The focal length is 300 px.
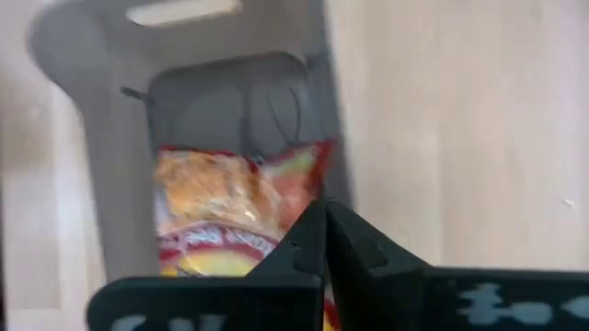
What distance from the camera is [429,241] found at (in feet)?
0.671

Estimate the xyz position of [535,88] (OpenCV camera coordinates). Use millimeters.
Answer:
(162, -52, 198)

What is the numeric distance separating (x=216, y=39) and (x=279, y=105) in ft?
0.215

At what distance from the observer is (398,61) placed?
20.5cm

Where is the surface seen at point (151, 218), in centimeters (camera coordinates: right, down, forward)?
(-10.3, 3.8, 21.9)

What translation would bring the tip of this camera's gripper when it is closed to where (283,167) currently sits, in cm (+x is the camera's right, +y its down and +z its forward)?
(-1.5, -1.8, 5.5)

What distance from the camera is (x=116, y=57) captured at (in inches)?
8.66

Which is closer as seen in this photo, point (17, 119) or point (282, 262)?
point (282, 262)

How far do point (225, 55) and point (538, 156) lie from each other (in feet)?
0.739

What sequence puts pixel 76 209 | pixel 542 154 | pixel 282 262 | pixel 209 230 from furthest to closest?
pixel 76 209
pixel 542 154
pixel 209 230
pixel 282 262

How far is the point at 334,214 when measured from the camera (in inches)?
3.57

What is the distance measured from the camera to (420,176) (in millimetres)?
205

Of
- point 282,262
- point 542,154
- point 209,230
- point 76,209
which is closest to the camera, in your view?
point 282,262

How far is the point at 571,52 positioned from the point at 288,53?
187mm

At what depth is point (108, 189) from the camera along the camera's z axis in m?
0.222

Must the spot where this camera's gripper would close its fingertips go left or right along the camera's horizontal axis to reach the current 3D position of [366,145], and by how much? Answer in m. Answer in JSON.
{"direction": "right", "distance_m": 0.041}

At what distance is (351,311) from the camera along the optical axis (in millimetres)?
74

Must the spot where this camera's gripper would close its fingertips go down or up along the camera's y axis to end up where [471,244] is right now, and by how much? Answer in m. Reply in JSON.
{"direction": "down", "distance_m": 0.034}

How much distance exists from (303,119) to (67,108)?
0.178 m

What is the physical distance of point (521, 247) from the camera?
20.0 centimetres

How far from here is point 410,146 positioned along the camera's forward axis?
0.673 ft

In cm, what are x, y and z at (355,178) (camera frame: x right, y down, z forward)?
(4.4, 0.9, 20.8)

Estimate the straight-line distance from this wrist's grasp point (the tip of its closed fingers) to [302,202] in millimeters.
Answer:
50

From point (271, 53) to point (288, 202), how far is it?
0.367 ft

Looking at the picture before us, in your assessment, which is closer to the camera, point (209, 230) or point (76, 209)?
point (209, 230)

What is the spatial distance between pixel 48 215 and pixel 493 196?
1.061 feet
